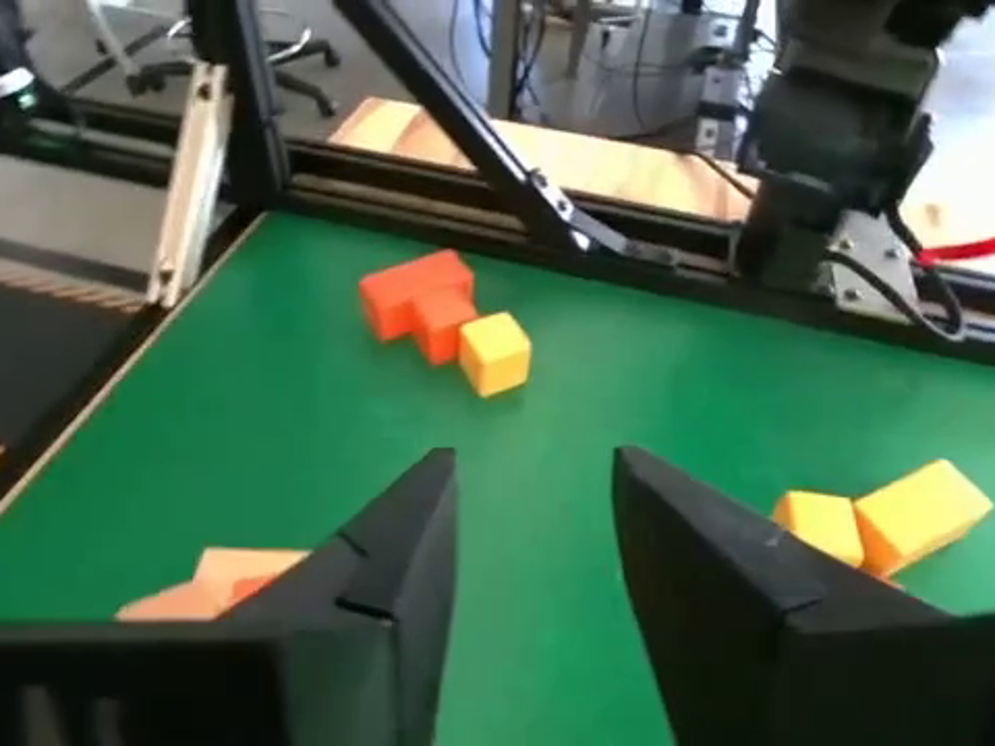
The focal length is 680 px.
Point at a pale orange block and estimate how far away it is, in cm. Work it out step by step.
Position in the image: (185, 601)
Edge pixels: (133, 601), (216, 601)
Size in pixels = 216 - 133 = 83 px
Real size ≈ 3.0 cm
Depth = focal length × real size / size in pixels = 680 × 3.0 / 83 = 24.6 cm
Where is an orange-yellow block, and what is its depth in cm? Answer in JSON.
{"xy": [927, 508], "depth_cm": 29.9}
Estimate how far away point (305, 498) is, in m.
0.327
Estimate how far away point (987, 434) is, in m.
0.364
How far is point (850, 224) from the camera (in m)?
0.408
